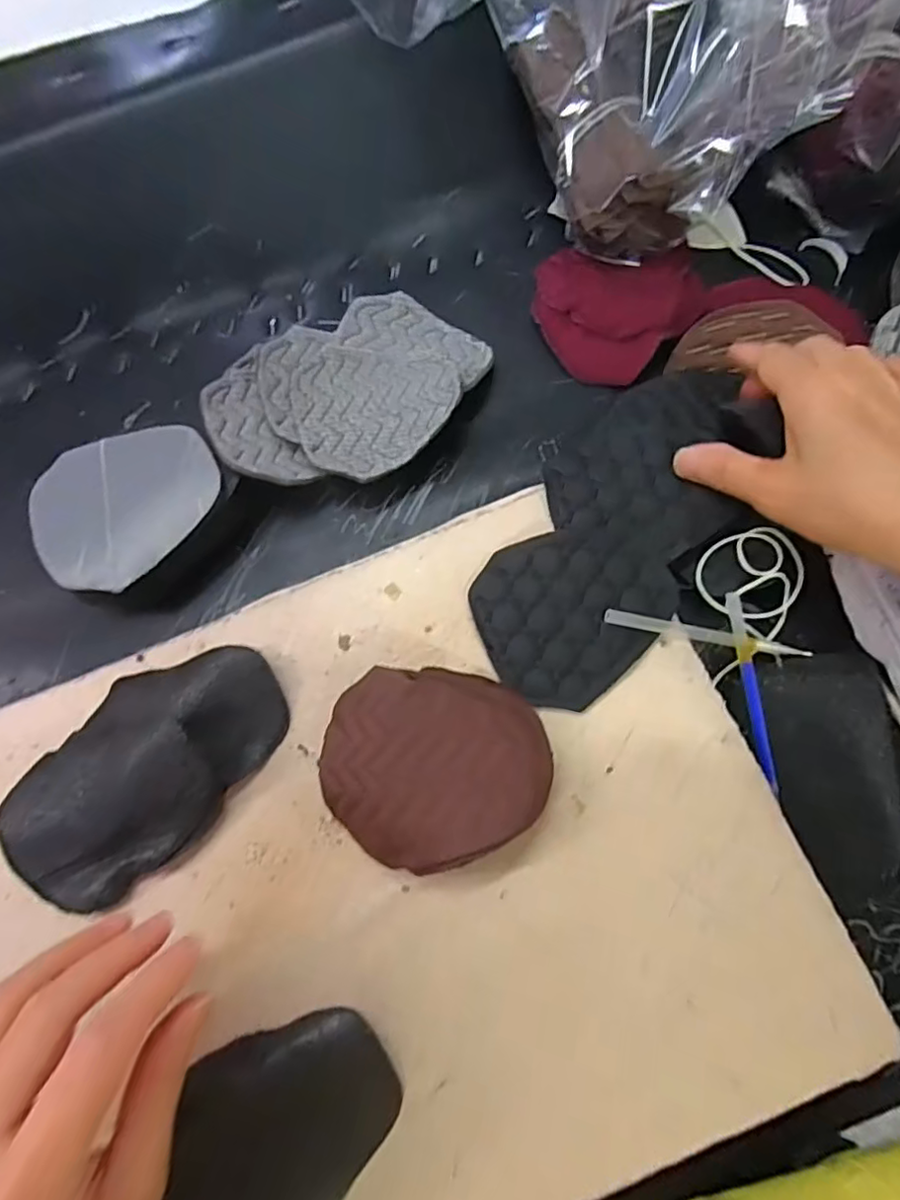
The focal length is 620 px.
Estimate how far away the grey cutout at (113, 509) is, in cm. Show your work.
Edge pixels: (27, 502), (216, 502)
Real span across the view ~ 10.9 cm
Apparent span = 216 - 27 = 189 px
Distance = focal length * real span / apparent span = 620 * 10.9 / 189 = 35.8 cm
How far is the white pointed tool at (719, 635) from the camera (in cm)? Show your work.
Edge pixels: (604, 615), (811, 654)
Real span across the view ~ 10.8 cm
Apparent span = sqrt((811 - 604)**2 + (654 - 615)**2) = 211 px
Distance = focal length * real span / apparent span = 620 * 10.8 / 211 = 31.7 cm
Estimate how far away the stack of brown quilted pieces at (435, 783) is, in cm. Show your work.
Edge pixels: (318, 770), (554, 770)
Real span across the view ~ 10.9 cm
Apparent span = 554 - 318 = 236 px
Distance = focal length * real span / apparent span = 620 * 10.9 / 236 = 28.6 cm
